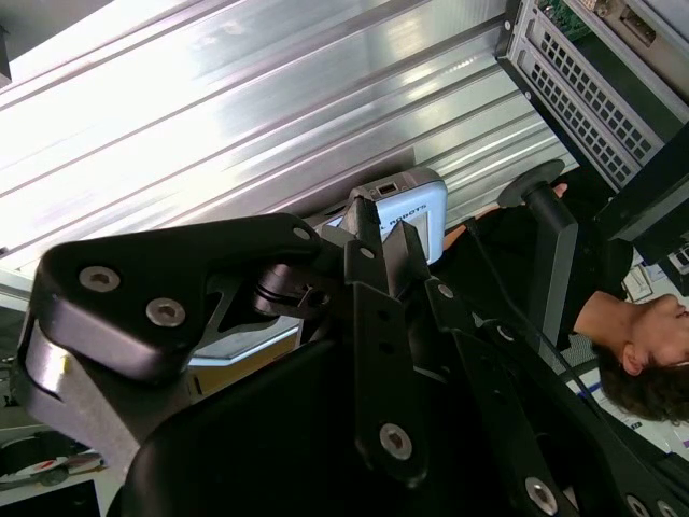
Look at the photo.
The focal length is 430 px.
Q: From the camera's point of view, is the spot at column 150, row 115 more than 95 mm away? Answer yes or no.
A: Yes.
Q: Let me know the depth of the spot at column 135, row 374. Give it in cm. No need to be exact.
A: 7 cm.
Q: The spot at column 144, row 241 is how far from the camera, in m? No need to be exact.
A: 0.09 m.
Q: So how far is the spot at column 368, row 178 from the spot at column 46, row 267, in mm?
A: 250 mm.
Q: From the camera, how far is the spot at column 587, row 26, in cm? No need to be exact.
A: 17 cm.
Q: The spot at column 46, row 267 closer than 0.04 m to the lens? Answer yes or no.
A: No.
